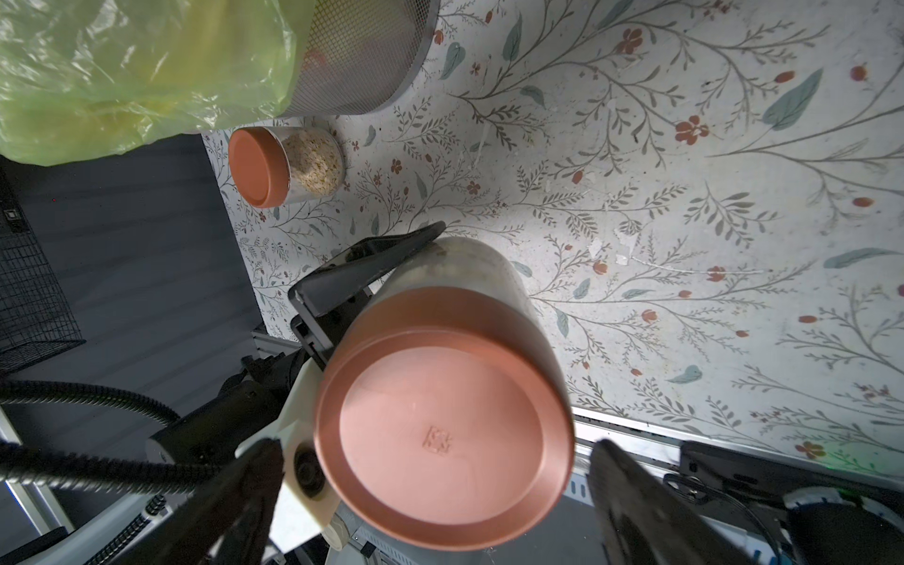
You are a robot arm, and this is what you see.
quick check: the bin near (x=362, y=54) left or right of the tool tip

Hmm, left.

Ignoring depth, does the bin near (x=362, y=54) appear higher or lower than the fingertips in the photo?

The bin near (x=362, y=54) is higher in the photo.

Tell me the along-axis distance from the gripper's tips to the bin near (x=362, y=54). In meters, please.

Still 0.250 m.

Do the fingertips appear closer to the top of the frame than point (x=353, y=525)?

Yes.

